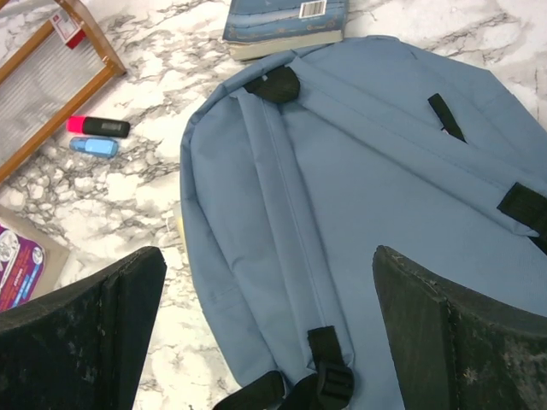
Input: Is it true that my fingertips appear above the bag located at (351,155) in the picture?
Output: No.
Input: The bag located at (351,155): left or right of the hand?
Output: The bag located at (351,155)? right.
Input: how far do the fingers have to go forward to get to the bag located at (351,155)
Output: About 0.198 meters along the axis.
